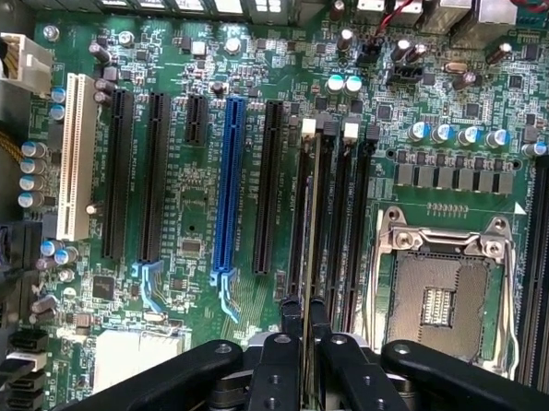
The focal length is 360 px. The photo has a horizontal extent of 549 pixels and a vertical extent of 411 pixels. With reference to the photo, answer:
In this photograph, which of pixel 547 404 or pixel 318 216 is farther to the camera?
pixel 318 216

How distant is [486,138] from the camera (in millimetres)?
191

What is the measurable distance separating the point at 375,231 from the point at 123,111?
0.147 metres

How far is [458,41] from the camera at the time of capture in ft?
0.609

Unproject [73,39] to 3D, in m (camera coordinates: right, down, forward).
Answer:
(-0.110, -0.092, 0.198)

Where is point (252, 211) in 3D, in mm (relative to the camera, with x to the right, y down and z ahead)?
(-12, 3, 197)

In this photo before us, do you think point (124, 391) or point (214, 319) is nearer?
point (124, 391)

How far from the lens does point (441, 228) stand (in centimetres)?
19.2

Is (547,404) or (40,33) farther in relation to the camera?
(40,33)

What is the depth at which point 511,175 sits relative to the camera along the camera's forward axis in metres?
0.187

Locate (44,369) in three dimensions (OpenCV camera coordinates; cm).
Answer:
(-13.1, 9.4, 20.4)

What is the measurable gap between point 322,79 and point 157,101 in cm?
8.8

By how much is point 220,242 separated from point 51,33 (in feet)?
0.484

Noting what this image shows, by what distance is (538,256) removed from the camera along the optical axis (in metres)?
0.191

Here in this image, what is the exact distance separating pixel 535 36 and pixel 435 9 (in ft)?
0.216

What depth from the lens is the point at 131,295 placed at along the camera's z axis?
20.1cm

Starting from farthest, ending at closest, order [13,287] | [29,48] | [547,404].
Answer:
[29,48] > [13,287] > [547,404]

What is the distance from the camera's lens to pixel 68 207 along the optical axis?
18.6cm

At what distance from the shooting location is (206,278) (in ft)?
0.653

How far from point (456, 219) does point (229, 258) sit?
122mm

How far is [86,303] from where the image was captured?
20.2cm

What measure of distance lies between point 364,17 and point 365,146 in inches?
2.59

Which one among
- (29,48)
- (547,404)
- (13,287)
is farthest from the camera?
(29,48)
